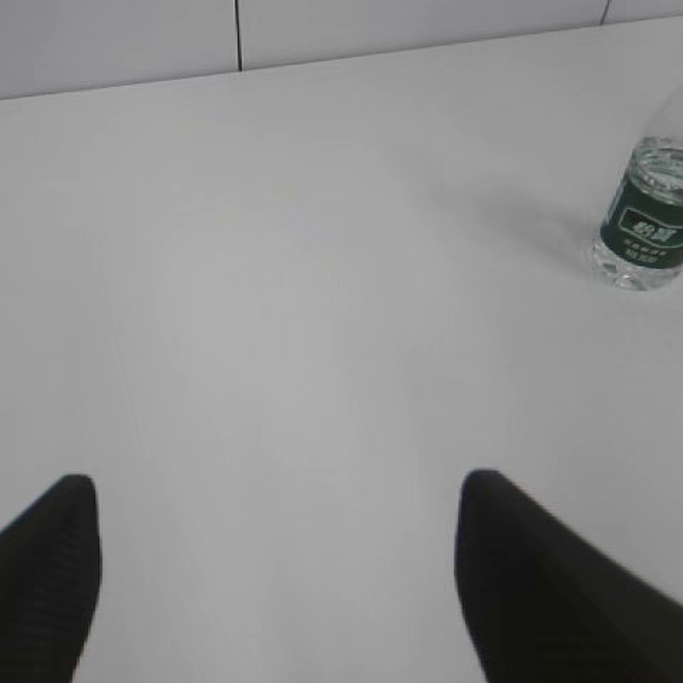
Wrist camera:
forward fingertip travel left to the bottle at pixel <665, 202> ... 322 mm
the bottle at pixel <665, 202> offset left or right of the fingertips ... right by 236 mm
